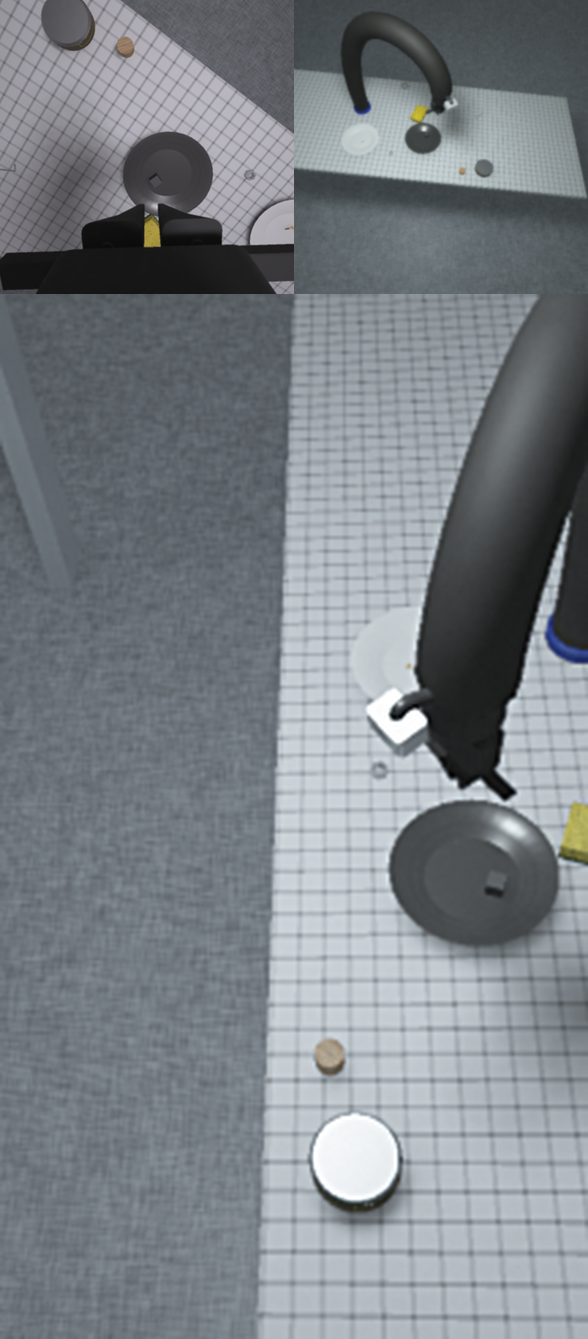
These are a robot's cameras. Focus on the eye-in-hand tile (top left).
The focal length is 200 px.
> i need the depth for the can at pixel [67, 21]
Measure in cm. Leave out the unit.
33.6
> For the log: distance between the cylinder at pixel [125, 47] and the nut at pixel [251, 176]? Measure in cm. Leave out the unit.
36.0
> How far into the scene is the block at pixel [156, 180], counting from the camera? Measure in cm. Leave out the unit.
40.2
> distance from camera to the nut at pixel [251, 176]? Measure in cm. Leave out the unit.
41.9
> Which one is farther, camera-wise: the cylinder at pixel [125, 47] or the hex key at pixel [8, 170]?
hex key
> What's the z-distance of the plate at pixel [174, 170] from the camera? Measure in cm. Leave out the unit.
41.7
